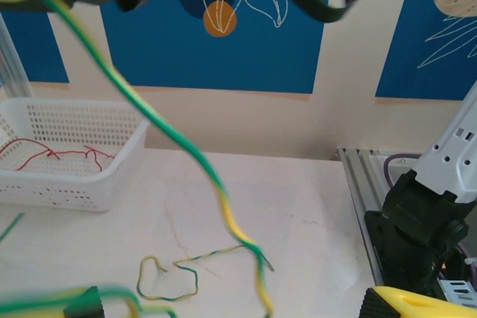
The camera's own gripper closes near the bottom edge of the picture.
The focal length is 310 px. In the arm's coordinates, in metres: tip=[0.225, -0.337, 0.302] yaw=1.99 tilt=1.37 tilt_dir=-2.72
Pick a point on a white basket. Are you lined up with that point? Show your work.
White basket: pixel (71, 182)
Going straight down, the gripper lands: below the image
Offset right in the image ≈ -0.235 m
Offset up in the image ≈ 0.305 m
Image right, in the arm's axes = (cos(yaw), sin(yaw)) = (cos(1.99), sin(1.99)) = (-0.407, 0.913)
Image up, in the arm's axes = (-sin(yaw), cos(yaw)) = (-0.913, -0.407)
Move = offset right * image right + offset up * image up = -0.235 * (-0.407, 0.913) + 0.305 * (-0.913, -0.407) = (-0.183, -0.339) m
New position = tip + move = (0.225, -0.337) + (-0.183, -0.339) = (0.042, -0.676) m
Length of the move = sqrt((-0.183)^2 + (-0.339)^2) = 0.385 m
Lined up (within 0.02 m)? 0.385 >= 0.02, so no
